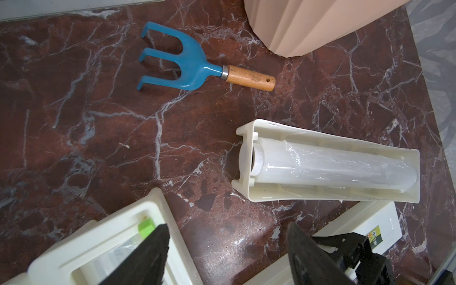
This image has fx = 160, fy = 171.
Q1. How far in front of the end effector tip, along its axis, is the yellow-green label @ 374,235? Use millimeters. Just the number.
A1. 120

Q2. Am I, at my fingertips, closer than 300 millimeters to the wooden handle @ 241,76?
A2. Yes

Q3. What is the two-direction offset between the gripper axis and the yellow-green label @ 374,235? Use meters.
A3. 0.262 right, 0.181 down

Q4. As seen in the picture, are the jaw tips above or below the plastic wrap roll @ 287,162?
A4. Below

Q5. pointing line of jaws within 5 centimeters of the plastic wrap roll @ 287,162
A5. No

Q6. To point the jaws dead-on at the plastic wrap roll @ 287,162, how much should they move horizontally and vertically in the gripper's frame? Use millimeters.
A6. 75 right, 25 down

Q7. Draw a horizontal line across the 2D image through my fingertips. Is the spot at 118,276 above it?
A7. No

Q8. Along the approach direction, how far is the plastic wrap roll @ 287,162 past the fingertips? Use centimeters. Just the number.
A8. 10.5

